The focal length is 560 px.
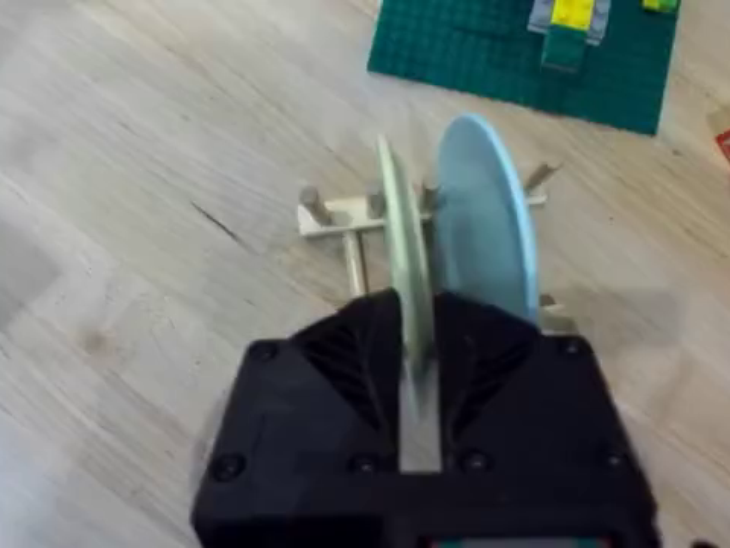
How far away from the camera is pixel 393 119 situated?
0.297 m

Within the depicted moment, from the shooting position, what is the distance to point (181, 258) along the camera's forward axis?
0.972 feet

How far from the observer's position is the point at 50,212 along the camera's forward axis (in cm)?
30.1

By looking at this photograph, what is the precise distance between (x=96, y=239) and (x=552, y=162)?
0.795ft

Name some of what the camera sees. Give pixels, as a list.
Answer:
- cream plate [400, 261]

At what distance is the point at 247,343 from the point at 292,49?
158 mm

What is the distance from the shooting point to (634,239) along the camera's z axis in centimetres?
28.6

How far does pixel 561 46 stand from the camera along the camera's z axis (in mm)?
227

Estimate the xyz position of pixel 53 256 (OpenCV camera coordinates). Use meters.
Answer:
(-0.158, -0.009, 0.299)

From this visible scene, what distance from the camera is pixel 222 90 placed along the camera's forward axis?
0.991ft

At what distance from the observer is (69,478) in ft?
0.951

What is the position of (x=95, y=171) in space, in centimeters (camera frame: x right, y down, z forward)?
(-13.9, -5.4, 30.2)

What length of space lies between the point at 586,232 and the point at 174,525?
0.845 feet

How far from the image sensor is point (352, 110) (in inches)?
11.75

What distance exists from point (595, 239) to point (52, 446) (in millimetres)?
296

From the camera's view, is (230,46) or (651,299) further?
(230,46)
